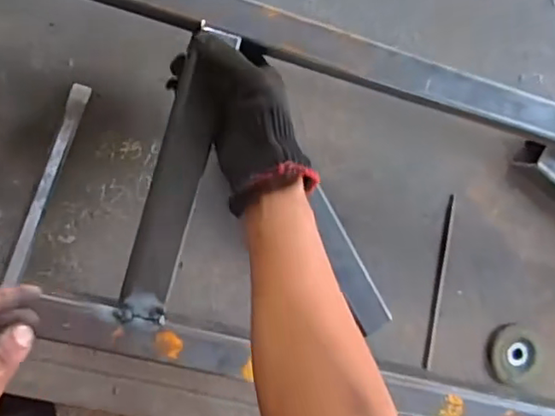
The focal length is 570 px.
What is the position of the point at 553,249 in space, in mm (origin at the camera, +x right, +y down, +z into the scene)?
(329, 44, 823)

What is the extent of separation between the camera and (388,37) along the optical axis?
682mm

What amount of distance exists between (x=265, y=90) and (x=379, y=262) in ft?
1.029

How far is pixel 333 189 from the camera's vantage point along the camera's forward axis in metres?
0.697

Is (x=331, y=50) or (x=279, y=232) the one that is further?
(x=331, y=50)

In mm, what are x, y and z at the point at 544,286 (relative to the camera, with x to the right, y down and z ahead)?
(317, 89, 825)

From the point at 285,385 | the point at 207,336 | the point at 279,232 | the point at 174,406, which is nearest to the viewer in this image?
the point at 285,385

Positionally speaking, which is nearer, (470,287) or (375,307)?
(375,307)

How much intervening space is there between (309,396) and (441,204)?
39.9cm

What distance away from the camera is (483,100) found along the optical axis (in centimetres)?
61.9

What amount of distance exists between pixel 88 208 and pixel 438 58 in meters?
0.445

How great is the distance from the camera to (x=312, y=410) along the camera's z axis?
0.400 m

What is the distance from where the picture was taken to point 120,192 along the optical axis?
23.24 inches

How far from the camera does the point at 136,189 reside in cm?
59.6

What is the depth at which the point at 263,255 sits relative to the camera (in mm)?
461

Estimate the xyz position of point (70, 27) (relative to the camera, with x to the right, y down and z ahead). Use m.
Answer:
(-0.212, -0.186, 0.541)

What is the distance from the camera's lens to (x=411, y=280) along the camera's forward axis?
741 millimetres

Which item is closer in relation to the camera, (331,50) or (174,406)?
(331,50)

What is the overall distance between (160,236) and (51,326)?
0.127 m

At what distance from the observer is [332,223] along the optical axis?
650mm

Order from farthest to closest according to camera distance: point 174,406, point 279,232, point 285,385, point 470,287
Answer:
point 470,287 → point 174,406 → point 279,232 → point 285,385

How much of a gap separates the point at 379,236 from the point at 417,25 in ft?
0.817

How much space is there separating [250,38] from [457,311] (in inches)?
16.97
